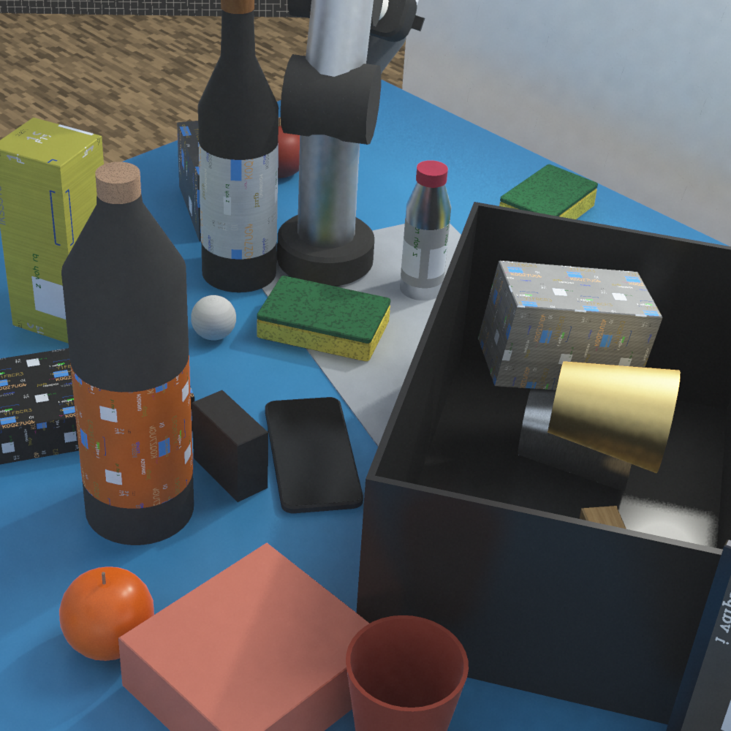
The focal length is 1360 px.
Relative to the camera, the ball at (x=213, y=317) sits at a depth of 1.270 metres.
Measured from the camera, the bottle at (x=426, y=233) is 1.320 metres away.
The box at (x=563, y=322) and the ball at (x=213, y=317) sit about 0.354 metres from each other.
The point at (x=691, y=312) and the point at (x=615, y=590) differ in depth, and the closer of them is the point at (x=615, y=590).
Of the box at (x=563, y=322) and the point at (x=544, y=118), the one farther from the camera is the point at (x=544, y=118).
